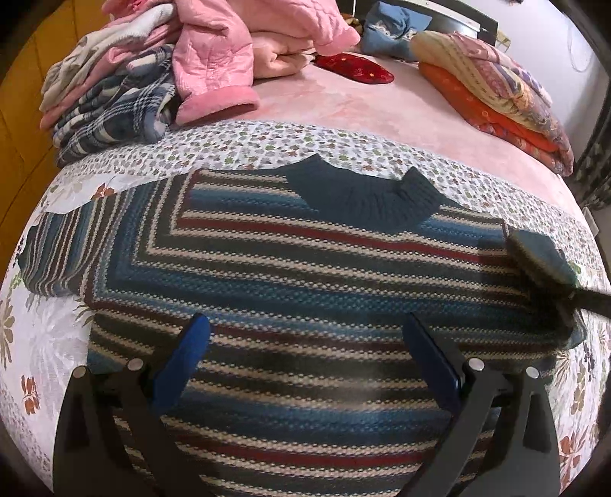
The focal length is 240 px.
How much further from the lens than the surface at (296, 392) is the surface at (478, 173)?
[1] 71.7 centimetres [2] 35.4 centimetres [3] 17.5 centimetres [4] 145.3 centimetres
[3]

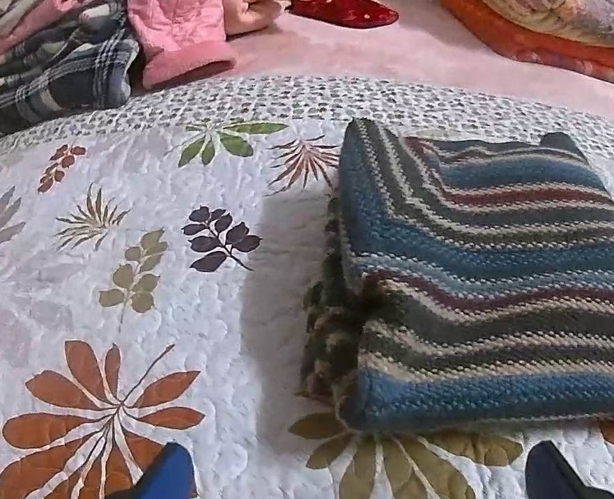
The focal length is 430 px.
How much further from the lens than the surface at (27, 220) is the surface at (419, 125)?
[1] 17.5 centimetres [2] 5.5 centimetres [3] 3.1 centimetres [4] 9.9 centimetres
[4]

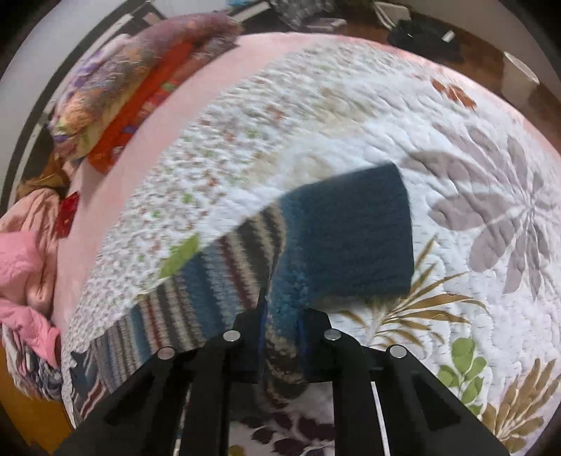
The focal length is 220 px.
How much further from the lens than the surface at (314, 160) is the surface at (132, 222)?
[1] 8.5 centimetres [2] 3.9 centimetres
[1]

